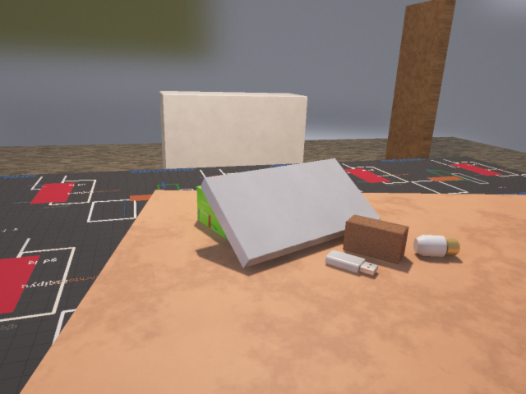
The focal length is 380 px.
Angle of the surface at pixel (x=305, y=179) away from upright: 55°
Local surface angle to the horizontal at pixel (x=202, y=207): 90°
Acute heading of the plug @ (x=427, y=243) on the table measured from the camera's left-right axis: 3°
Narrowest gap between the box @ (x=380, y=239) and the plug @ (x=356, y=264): 2.0cm
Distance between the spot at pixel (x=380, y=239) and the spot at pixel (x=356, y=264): 4.0cm
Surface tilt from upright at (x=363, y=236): 0°
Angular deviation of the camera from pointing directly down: 72°
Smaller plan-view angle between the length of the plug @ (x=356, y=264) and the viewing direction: 58°
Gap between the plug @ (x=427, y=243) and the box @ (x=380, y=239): 1.0cm
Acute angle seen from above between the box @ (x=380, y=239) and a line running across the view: 31°
